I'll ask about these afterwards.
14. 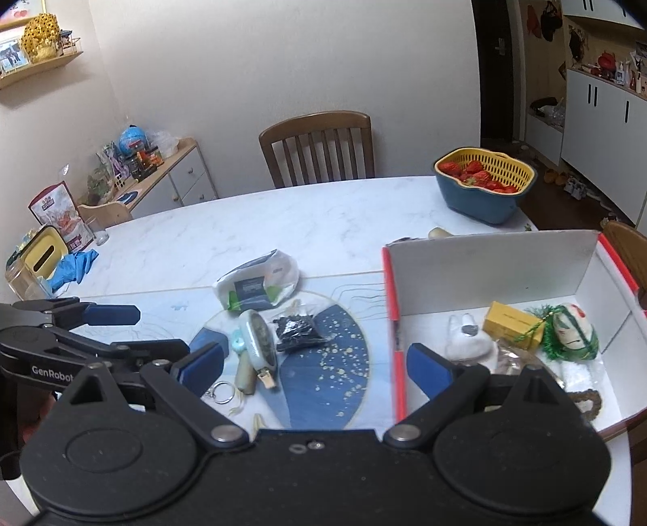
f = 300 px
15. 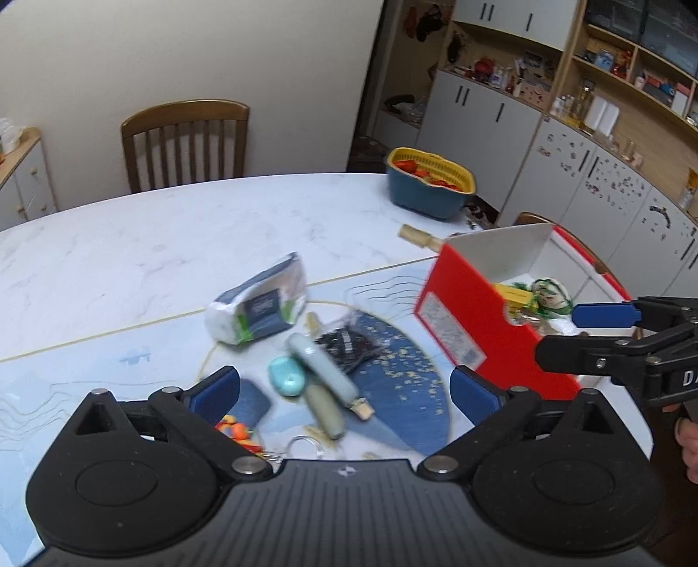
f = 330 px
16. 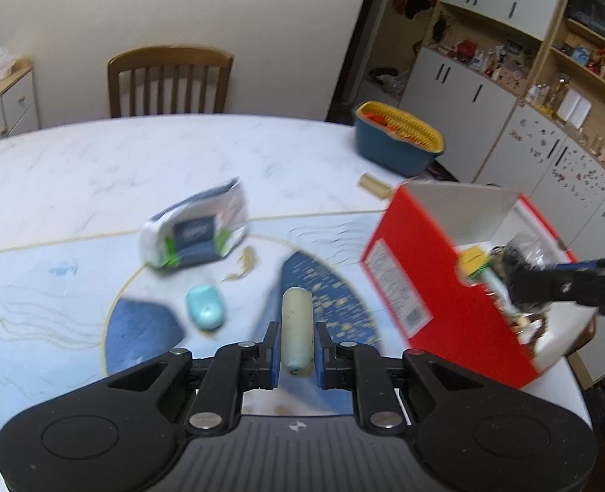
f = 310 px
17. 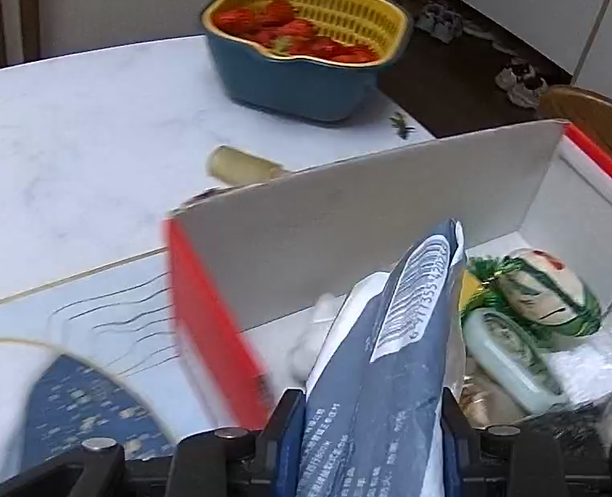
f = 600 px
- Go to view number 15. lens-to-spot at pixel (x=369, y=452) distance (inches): 10.4
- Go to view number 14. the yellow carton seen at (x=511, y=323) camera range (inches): 10.8
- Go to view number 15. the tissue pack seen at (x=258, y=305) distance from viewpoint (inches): 12.4
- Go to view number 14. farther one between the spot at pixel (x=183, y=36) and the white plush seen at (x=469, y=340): spot at pixel (x=183, y=36)
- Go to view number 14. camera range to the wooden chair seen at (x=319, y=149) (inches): 47.9
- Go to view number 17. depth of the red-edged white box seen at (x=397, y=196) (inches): 13.9
